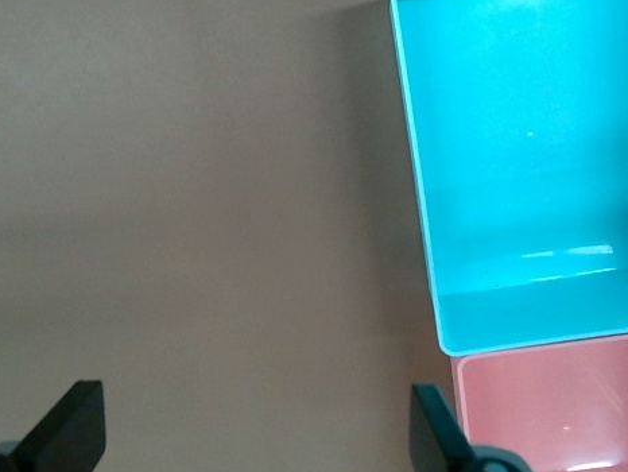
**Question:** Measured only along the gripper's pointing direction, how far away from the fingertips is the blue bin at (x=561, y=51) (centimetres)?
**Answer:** Something like 33.0 centimetres.

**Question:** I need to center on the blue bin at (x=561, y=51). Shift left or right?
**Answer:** For the blue bin at (x=561, y=51), it's right.

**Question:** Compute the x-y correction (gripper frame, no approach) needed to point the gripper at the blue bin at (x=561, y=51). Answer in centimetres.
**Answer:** You'd move 25.6 centimetres to the right and 16.4 centimetres up.

